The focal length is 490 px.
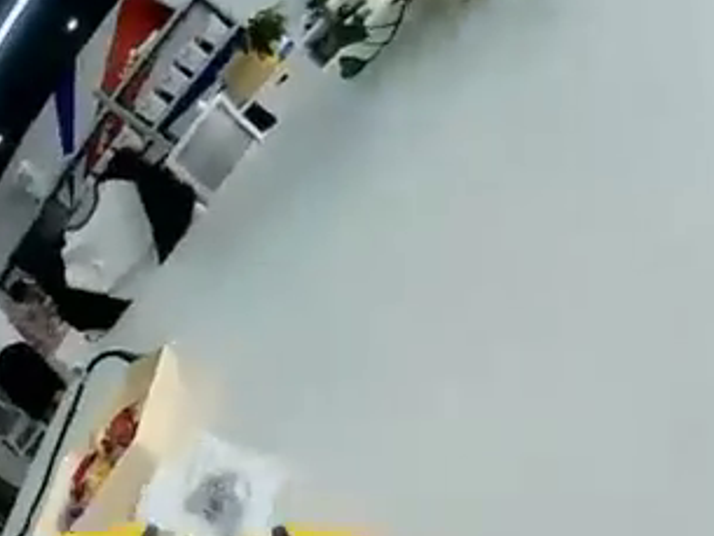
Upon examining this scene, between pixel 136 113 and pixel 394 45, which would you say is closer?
pixel 394 45

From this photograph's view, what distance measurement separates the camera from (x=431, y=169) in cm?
29.2

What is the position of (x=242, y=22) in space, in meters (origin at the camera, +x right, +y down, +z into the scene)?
(-0.943, -2.351, 4.187)

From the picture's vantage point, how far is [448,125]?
0.312m

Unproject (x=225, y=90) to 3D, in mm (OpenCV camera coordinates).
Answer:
(-692, -1020, 2599)

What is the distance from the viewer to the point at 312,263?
1.131ft

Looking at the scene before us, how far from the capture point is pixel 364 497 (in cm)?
15.9

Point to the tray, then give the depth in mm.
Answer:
(108, 441), 332 mm

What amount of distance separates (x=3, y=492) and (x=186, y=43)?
15.047ft

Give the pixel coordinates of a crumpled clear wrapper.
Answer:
(216, 499)

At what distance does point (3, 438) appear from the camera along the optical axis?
9.888 feet

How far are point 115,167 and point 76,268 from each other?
0.911 feet

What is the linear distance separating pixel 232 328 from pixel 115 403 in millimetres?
172

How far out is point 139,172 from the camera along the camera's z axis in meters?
1.066

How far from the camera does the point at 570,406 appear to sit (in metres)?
0.125

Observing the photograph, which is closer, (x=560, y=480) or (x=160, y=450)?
(x=560, y=480)

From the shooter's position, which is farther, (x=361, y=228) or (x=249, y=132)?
(x=249, y=132)

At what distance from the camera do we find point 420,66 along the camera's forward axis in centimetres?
44.2

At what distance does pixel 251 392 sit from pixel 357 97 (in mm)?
397
